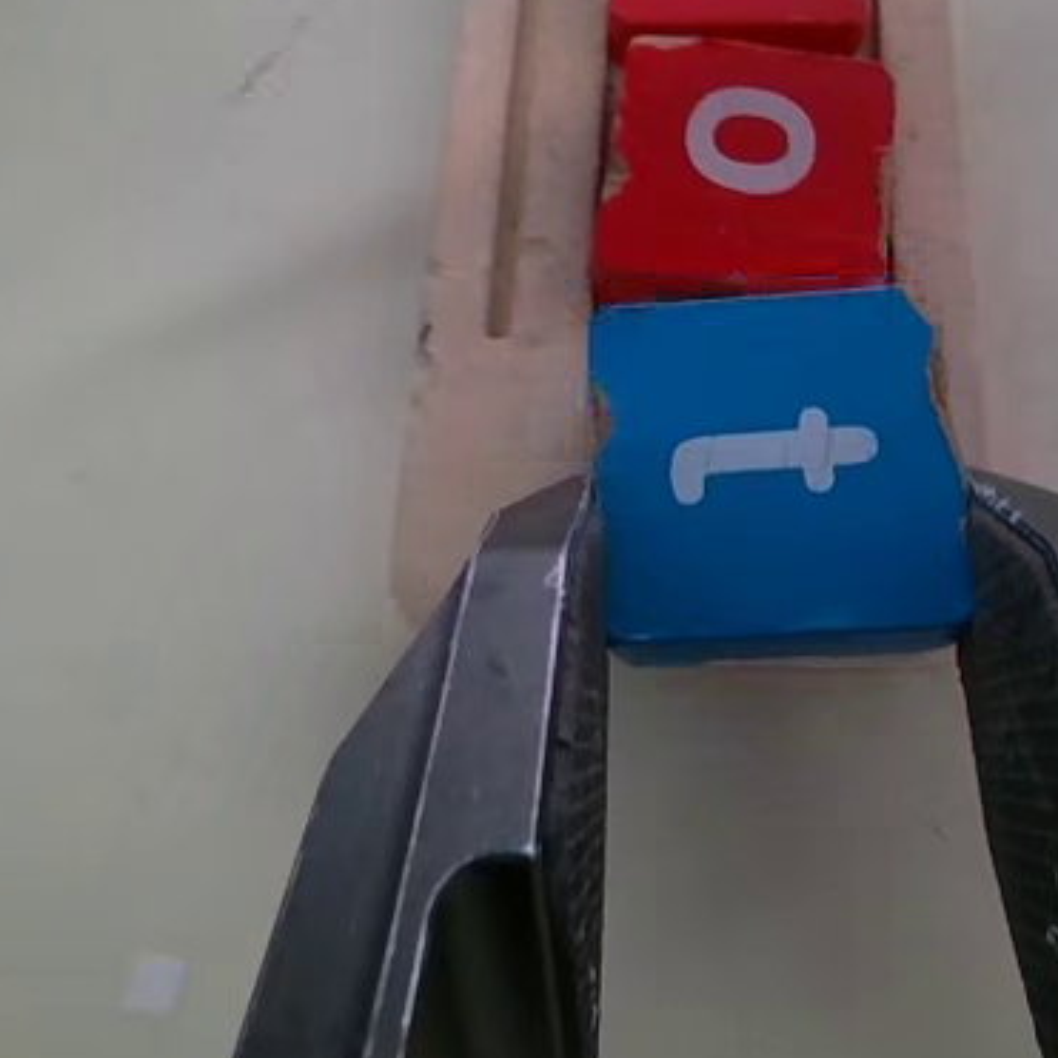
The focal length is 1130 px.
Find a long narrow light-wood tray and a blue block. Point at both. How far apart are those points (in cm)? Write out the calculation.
Long narrow light-wood tray: pixel (500, 423), depth ≈ 11.4 cm
Blue block: pixel (779, 471), depth ≈ 9.5 cm
Difference across the image ≈ 2.6 cm
Depth difference = 11.4 - 9.5 = 1.9 cm
Distance = √(difference across the image² + depth difference²) = √(2.6² + 1.9²) = 3.2 cm
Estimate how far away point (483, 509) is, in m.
0.111
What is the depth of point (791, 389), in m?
0.099
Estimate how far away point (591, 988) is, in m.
0.071
